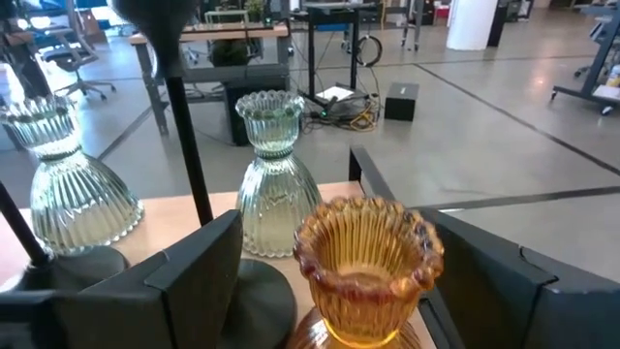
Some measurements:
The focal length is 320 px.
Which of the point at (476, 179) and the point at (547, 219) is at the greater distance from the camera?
point at (476, 179)
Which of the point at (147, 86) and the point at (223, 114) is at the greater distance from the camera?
point at (223, 114)
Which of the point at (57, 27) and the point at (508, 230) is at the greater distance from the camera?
point at (57, 27)
